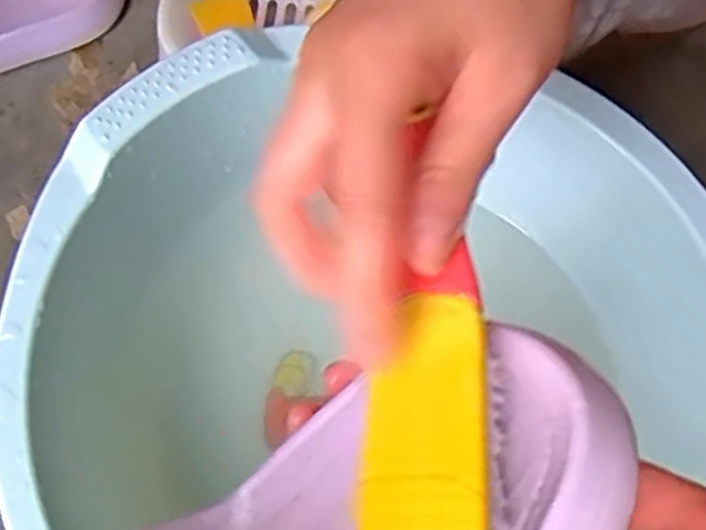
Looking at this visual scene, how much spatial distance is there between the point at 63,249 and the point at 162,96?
91mm

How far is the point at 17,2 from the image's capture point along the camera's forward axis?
548 millimetres

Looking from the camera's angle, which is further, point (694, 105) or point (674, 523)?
point (694, 105)

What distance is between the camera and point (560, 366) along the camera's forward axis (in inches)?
9.10

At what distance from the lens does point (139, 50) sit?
57.9 cm

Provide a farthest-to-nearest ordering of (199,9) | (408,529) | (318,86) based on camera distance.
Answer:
(199,9), (318,86), (408,529)

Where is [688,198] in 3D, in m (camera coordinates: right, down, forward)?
(0.163, -0.033, 0.402)

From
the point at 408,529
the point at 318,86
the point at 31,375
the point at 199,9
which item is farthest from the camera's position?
the point at 199,9

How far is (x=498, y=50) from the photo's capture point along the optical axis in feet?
0.71

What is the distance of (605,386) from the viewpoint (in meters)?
0.23

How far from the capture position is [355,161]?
0.693 feet

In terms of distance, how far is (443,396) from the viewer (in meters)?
0.22

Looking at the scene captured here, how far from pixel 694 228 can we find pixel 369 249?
242 mm

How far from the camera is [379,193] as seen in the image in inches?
8.46

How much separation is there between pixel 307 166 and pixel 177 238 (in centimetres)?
22.6

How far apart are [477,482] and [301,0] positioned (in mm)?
431

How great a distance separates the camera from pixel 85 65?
56.9 cm

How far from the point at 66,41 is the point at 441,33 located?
17.07 inches

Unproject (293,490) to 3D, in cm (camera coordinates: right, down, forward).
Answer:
(-1.9, 7.0, 24.5)

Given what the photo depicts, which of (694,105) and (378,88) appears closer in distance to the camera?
(378,88)

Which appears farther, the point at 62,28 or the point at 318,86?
the point at 62,28

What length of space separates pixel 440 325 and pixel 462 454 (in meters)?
0.04

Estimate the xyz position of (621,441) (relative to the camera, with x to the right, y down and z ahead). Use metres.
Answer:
(0.073, 0.048, 0.225)
